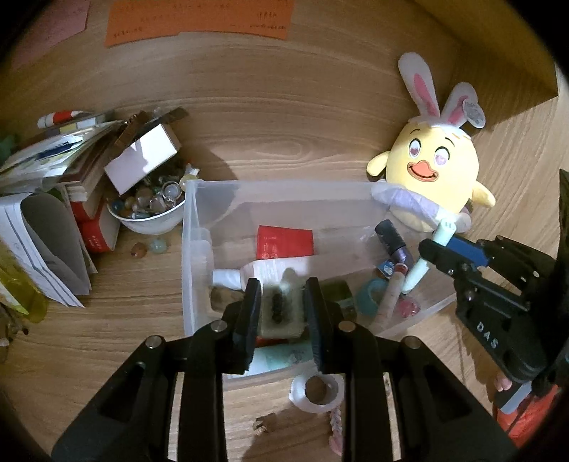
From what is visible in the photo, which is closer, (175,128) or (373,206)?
(175,128)

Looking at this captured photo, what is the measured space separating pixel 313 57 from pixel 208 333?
0.948 ft

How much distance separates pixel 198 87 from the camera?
194 millimetres

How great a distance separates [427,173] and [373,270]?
6.02 inches

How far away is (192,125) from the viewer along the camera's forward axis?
8.81 inches

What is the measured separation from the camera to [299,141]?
0.950 ft

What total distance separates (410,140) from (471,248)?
0.201 m

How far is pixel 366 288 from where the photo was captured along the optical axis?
0.659 feet

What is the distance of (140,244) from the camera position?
203mm

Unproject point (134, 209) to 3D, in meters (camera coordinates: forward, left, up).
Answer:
(0.174, 0.145, 0.020)

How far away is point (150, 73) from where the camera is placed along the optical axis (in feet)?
0.516

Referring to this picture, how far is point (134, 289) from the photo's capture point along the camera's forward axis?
0.173m

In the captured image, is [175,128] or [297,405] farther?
[175,128]

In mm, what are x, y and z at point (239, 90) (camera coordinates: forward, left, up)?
(213, 52, 163)

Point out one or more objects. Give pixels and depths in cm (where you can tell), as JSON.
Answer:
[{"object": "grimy sponge-like block", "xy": [280, 309]}, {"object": "red box", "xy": [284, 242], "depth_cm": 21.0}, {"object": "clear plastic bin", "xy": [199, 227]}, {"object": "white tape roll", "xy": [316, 391], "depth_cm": 14.3}, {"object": "white tube", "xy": [270, 272], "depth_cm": 18.8}]

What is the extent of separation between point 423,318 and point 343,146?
0.275m

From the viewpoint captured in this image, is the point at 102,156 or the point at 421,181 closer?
the point at 102,156

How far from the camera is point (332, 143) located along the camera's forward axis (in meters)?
0.309
